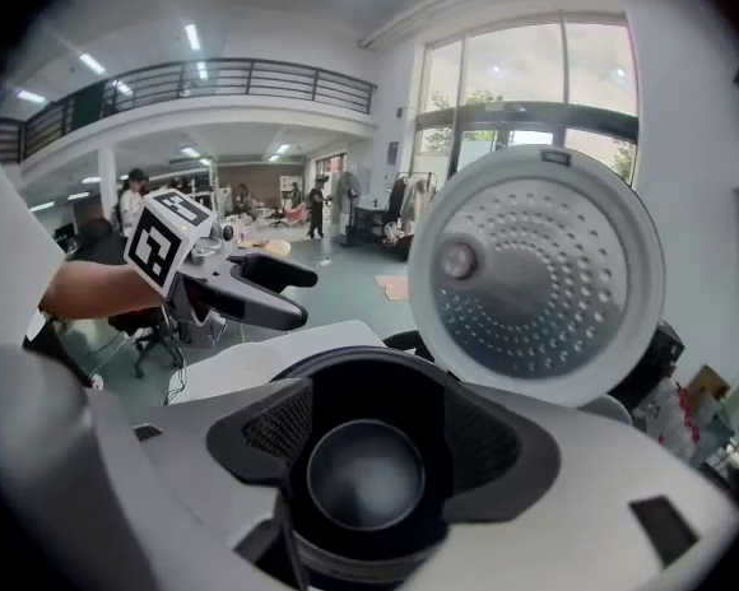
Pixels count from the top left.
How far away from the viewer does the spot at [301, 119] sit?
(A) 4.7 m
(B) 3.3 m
B
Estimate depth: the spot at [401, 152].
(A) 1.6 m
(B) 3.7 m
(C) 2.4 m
B
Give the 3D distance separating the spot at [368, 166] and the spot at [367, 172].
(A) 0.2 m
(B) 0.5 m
A
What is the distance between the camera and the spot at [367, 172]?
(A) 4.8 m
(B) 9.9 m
A
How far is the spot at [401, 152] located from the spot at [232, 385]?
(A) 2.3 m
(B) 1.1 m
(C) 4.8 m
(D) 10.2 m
C
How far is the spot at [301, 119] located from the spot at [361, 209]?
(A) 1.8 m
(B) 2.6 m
B
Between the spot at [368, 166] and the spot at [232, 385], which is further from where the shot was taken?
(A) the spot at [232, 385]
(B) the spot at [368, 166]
B
